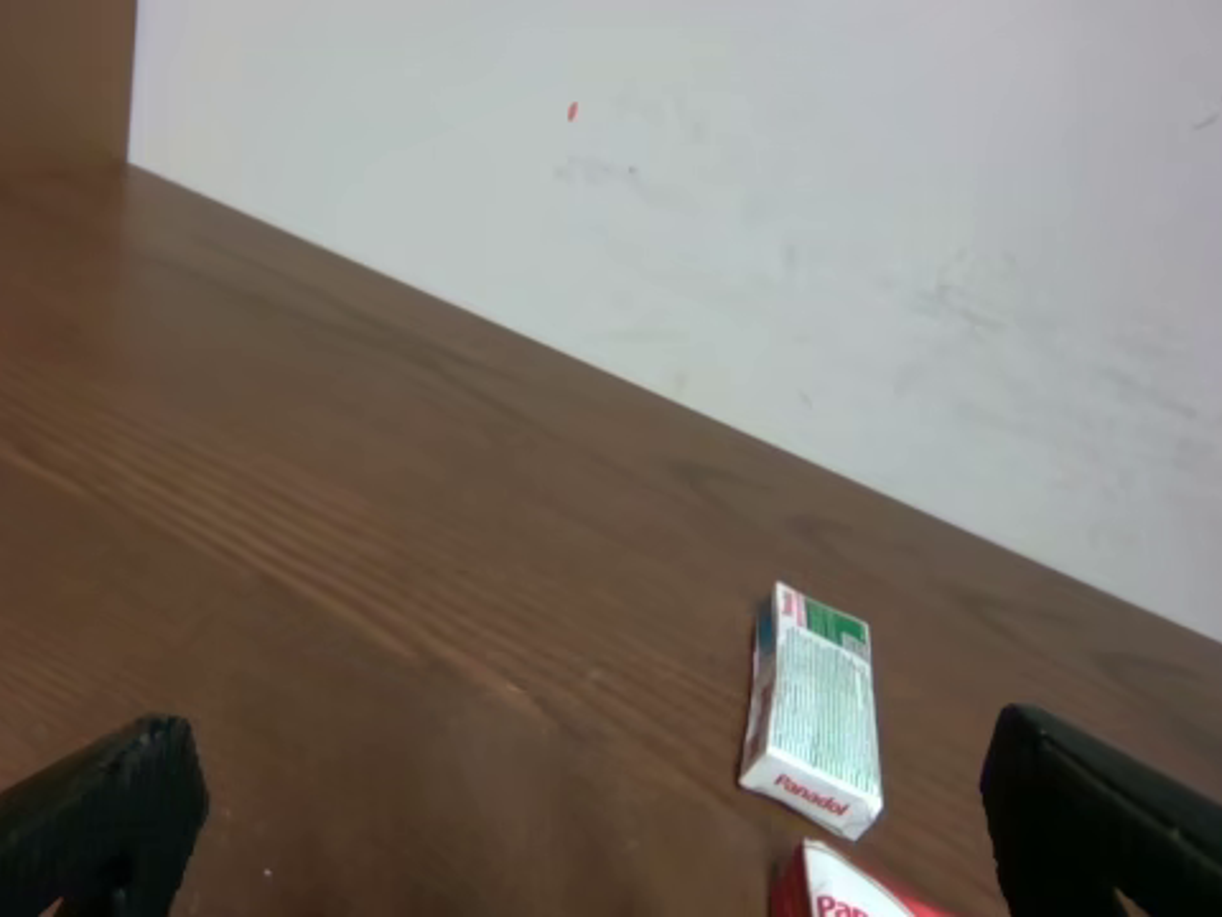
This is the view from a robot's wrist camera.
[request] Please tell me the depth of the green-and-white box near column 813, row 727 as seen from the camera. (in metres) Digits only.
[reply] 0.328
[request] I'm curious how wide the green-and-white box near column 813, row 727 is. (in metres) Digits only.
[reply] 0.052
